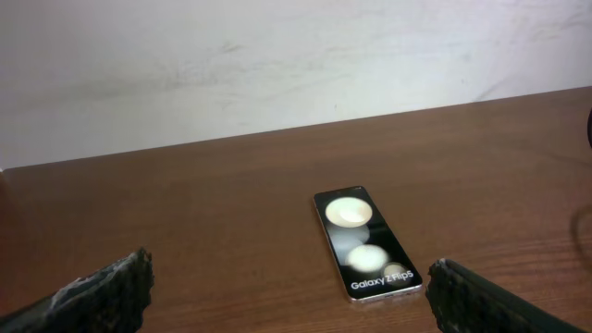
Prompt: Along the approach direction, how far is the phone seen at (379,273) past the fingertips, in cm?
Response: 14.3

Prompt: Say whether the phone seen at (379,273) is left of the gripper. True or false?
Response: false

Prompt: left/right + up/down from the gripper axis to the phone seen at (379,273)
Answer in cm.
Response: right by 8.0, then down by 14.5

